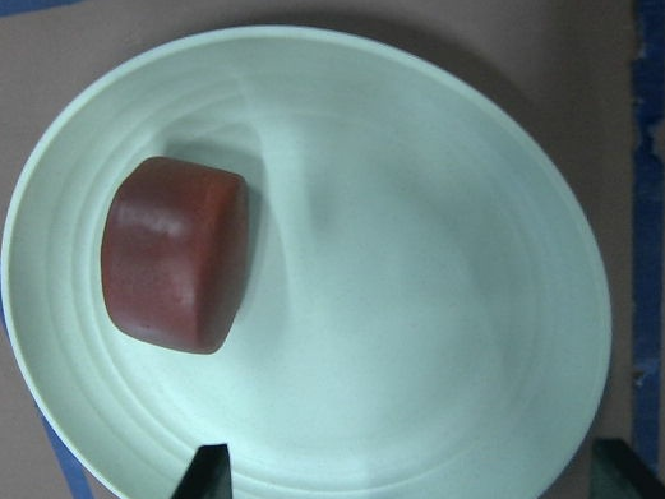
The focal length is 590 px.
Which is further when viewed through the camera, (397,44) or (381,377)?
(381,377)

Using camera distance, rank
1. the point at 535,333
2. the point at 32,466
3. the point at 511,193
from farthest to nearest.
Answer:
the point at 32,466 → the point at 535,333 → the point at 511,193

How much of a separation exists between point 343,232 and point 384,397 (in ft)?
0.223

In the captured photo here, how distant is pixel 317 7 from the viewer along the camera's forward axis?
180 mm

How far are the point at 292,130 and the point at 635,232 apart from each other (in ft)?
0.386

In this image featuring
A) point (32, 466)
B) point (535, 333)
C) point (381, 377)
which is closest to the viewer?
point (535, 333)

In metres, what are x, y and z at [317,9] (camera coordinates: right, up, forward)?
(-0.005, 0.073, 0.180)

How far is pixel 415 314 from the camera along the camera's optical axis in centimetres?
21.0

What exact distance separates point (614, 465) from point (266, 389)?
135 millimetres

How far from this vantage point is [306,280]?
211 mm

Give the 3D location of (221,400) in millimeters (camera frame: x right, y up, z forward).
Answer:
(-44, -59, 236)

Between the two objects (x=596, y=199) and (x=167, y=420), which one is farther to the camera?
(x=167, y=420)

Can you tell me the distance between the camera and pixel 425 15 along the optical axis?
0.176 m

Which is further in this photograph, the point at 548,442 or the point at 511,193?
the point at 548,442

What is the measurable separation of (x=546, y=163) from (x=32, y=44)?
167mm

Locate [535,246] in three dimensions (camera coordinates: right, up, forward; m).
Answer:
(0.064, 0.001, 0.185)

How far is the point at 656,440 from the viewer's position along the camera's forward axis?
22.0 centimetres

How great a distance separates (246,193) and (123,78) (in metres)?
0.050

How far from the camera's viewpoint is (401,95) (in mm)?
172

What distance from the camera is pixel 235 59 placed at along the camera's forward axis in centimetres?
17.2

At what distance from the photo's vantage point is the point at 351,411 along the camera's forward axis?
229mm

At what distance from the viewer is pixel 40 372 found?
220 mm

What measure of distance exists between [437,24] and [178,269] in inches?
4.17
